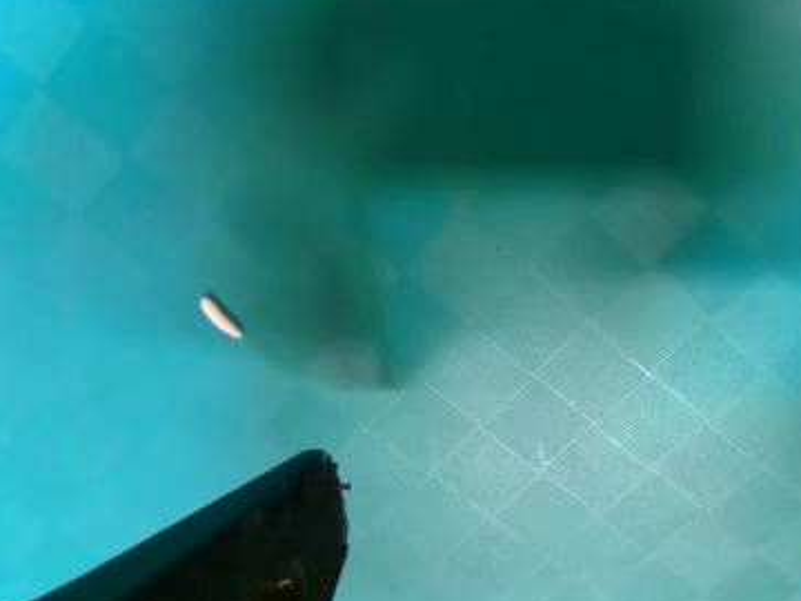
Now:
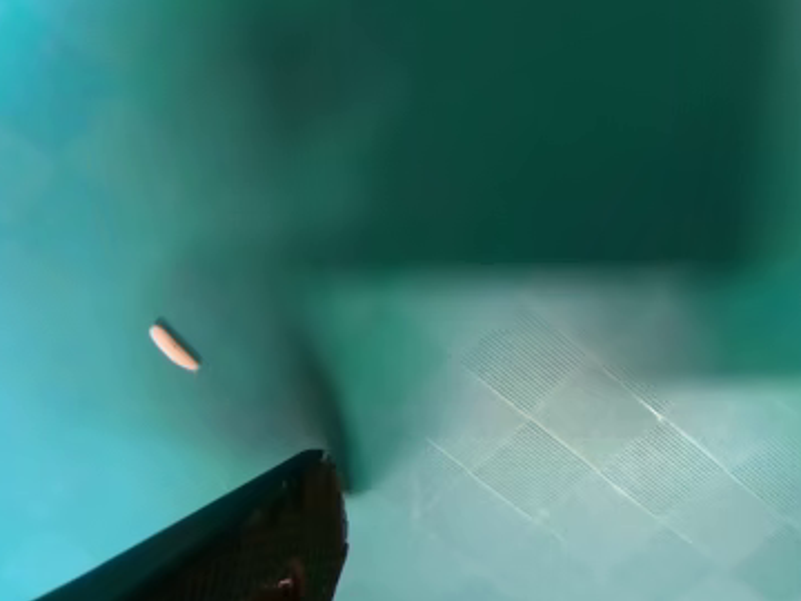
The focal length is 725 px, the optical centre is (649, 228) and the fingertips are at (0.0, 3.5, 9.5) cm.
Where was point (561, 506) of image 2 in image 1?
[562, 456]
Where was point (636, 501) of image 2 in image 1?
[627, 450]
